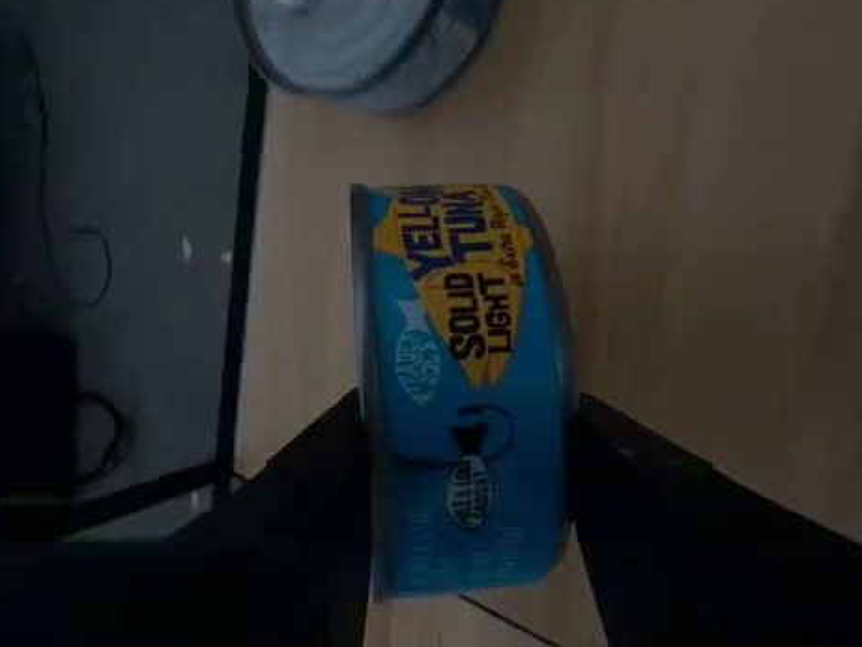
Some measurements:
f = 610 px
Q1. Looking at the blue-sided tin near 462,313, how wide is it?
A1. About 1.2 inches across.

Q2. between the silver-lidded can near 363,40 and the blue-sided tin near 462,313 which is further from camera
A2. I think the silver-lidded can.

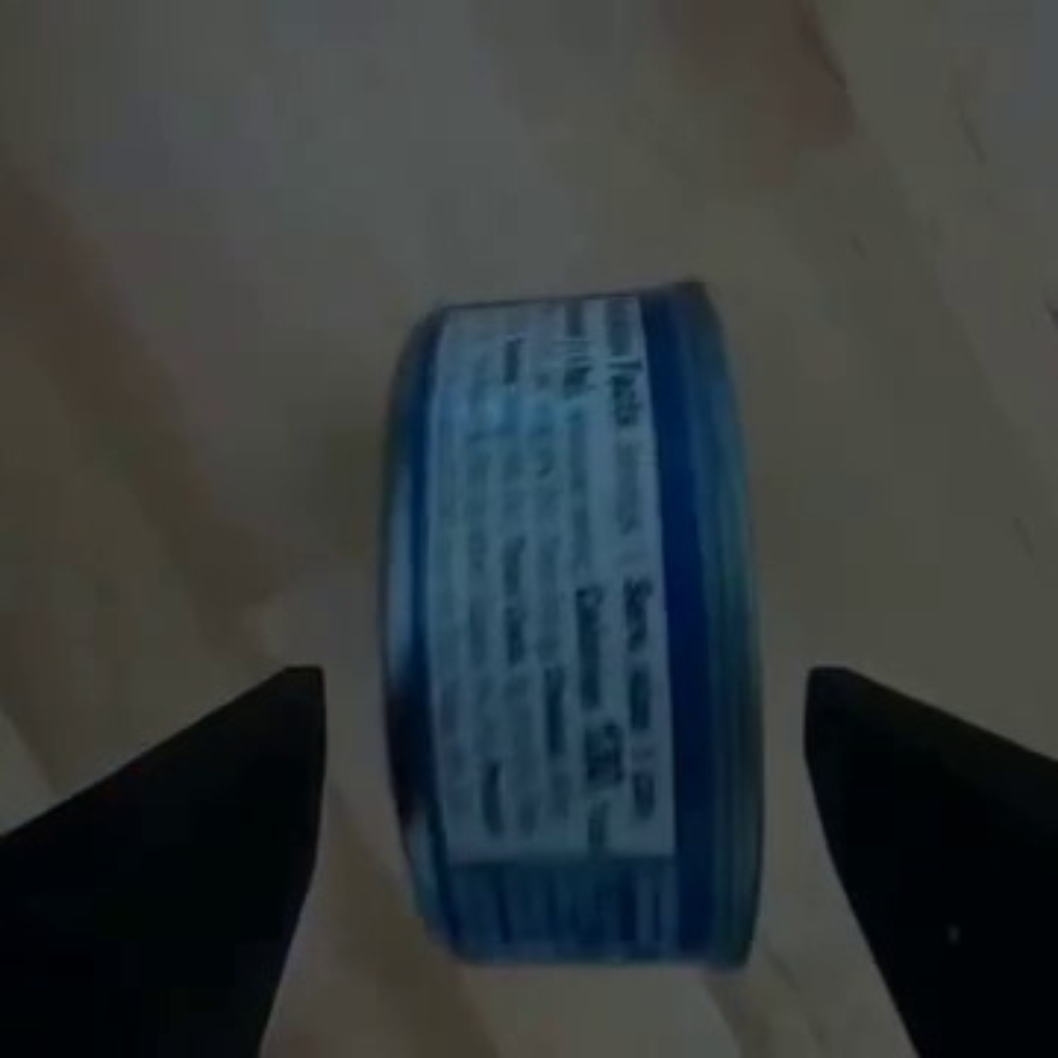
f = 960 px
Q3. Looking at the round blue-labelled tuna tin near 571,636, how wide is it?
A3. About 1.5 inches across.

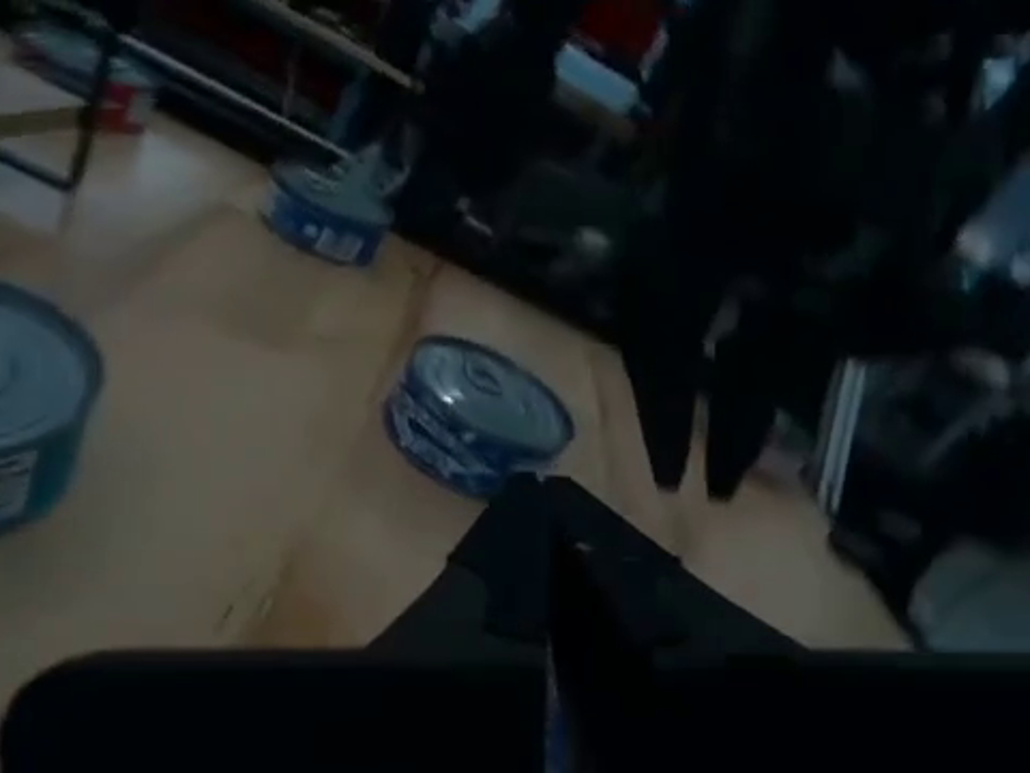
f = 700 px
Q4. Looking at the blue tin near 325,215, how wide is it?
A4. About 2.9 inches across.

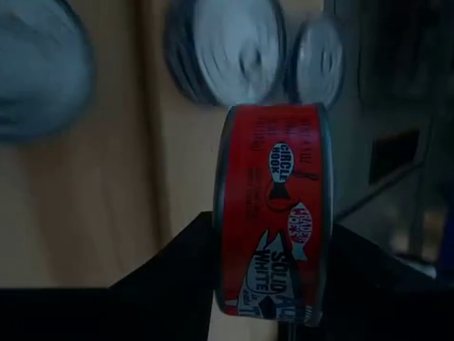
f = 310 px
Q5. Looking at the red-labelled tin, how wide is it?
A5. About 1.2 inches across.

